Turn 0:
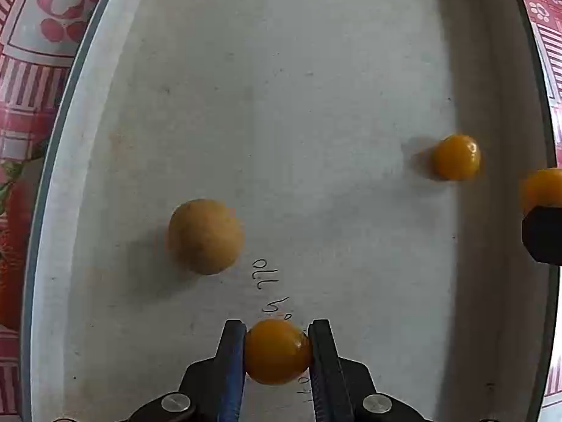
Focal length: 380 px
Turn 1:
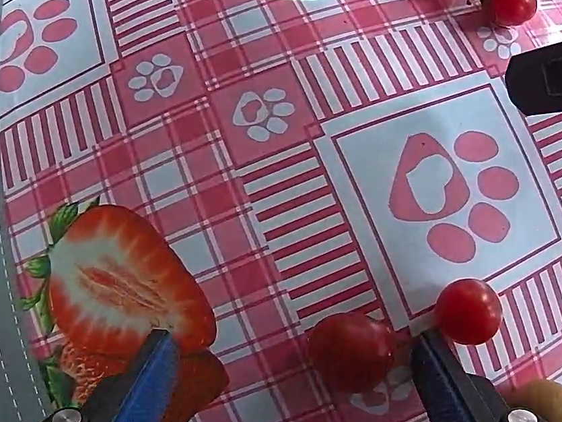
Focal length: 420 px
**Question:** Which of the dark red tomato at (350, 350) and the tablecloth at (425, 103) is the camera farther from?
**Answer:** the tablecloth

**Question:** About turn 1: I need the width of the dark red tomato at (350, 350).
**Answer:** Looks like 1.0 inches.

